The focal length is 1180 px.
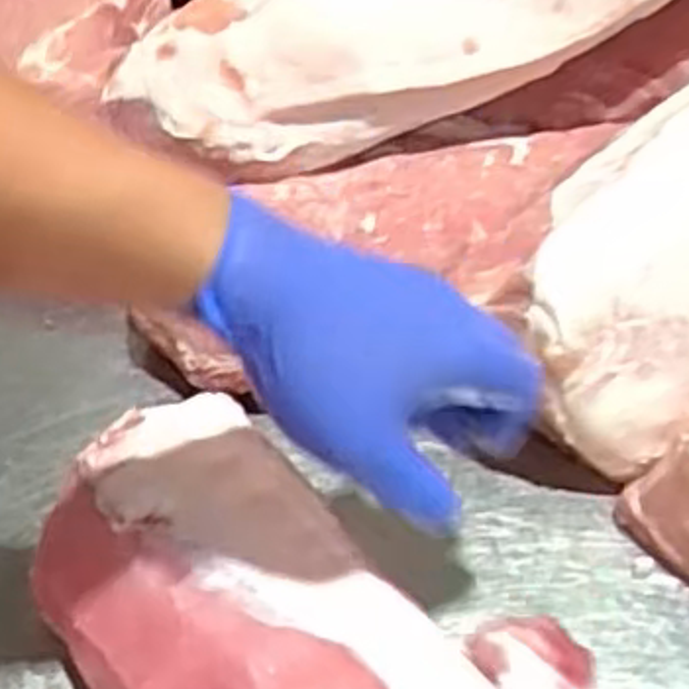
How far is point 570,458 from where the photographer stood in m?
0.59

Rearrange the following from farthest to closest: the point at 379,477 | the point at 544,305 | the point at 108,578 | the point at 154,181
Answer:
the point at 544,305 → the point at 108,578 → the point at 379,477 → the point at 154,181

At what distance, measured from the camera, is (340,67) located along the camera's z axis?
1.968 feet

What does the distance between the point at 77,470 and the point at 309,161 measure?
20.7 centimetres

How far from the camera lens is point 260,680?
1.408 feet

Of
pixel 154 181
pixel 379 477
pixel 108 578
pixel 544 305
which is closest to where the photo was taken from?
pixel 154 181

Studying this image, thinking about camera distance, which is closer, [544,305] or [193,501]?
[193,501]

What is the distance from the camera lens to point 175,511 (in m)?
0.48

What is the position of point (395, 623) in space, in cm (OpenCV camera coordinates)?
(1.8, 10.2, 44.6)

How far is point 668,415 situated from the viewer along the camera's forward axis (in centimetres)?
55.9

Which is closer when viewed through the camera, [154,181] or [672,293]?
[154,181]

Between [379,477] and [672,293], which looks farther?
[672,293]

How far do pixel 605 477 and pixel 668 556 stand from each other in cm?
4.6

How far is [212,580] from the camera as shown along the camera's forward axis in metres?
0.46

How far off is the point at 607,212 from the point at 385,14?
15.5 centimetres

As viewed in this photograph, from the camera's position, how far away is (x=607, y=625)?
53.5 cm

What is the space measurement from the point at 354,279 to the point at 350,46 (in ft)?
0.71

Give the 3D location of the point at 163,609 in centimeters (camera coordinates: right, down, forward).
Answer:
(-7.0, 10.2, 45.9)

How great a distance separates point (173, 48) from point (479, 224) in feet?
0.62

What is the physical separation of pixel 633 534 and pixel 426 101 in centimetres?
23.9

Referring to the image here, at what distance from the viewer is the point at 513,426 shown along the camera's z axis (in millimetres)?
475

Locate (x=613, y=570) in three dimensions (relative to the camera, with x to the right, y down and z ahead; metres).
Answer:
(0.122, 0.102, 0.555)

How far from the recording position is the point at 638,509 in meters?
0.56
